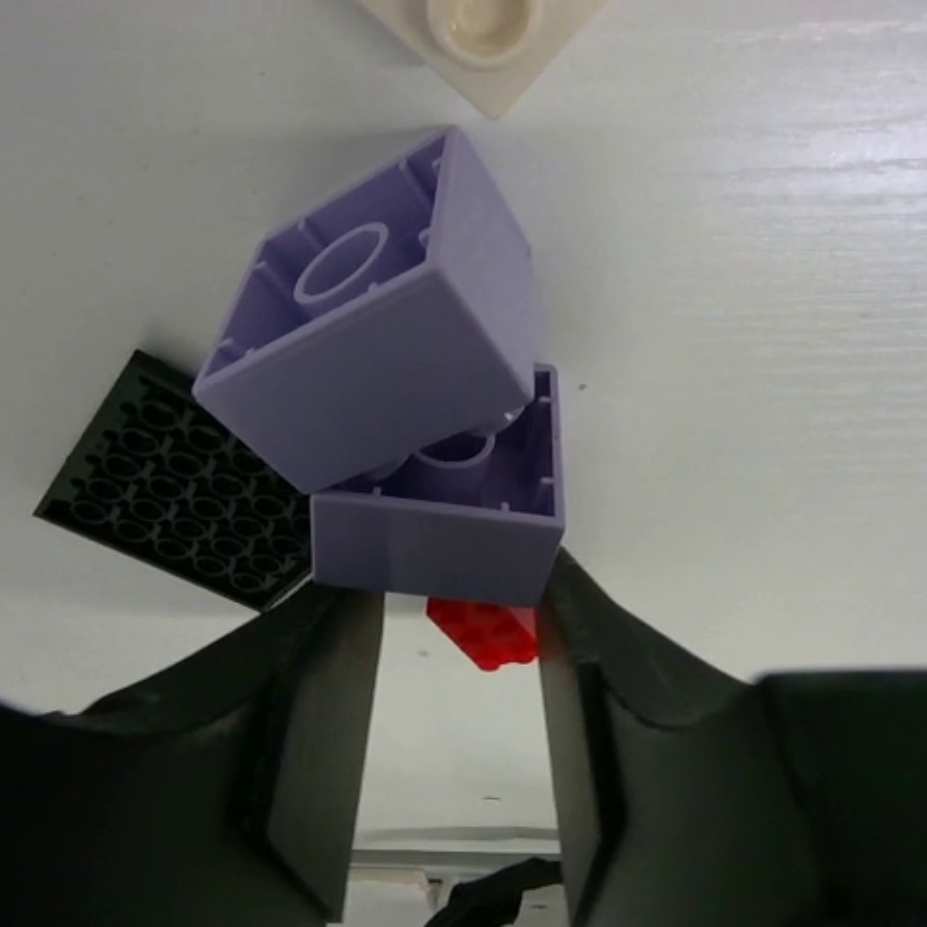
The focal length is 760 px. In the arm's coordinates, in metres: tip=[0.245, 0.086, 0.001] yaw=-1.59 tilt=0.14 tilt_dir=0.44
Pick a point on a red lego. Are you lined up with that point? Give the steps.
Red lego: at (493, 636)
Going straight down, the gripper lands at: (455, 558)
Offset right in the image ≈ 0.008 m
Offset up in the image ≈ -0.008 m
Image right, in the arm's axes = (cos(yaw), sin(yaw)) = (cos(-1.59), sin(-1.59)) = (-0.019, -1.000)
Image up, in the arm's axes = (-sin(yaw), cos(yaw)) = (1.000, -0.019)
Move = offset right × image right + offset up × image up = 0.008 × (-0.019, -1.000) + (-0.008) × (1.000, -0.019) = (-0.008, -0.008) m
Goal = tip + move = (0.245, 0.086) + (-0.008, -0.008) = (0.237, 0.078) m
Length of the move = √((-0.008)² + (-0.008)²) = 0.011 m
Lined up (within 0.02 m)? 0.011 < 0.02, so yes
